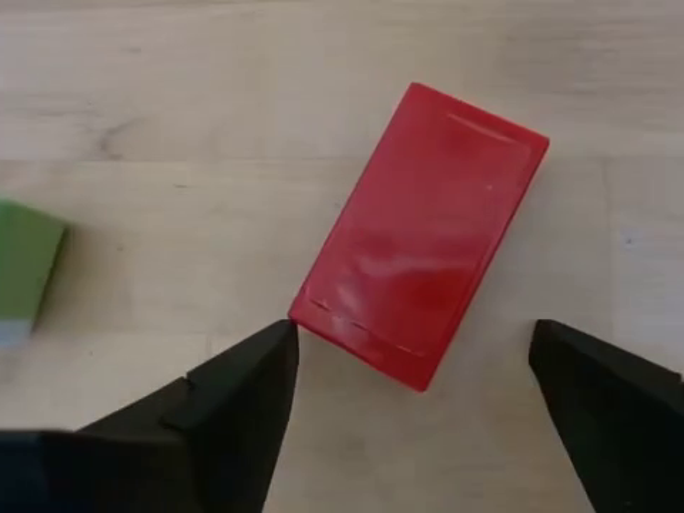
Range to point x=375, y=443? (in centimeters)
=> 10.0 centimetres
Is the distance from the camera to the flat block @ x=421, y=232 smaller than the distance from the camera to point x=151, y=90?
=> Yes
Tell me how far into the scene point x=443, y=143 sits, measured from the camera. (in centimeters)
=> 8.9 centimetres
